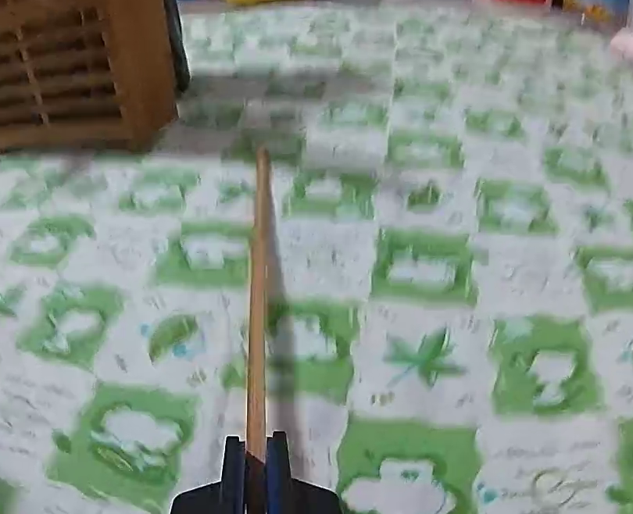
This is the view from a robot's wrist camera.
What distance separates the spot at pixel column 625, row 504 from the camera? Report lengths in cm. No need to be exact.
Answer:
12 cm.
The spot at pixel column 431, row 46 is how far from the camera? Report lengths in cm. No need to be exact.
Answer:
43 cm.
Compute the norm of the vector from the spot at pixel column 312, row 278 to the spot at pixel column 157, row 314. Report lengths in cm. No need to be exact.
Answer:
6 cm.
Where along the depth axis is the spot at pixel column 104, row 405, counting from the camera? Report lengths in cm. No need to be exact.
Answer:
15 cm.
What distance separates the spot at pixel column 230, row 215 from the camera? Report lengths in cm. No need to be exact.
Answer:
23 cm.
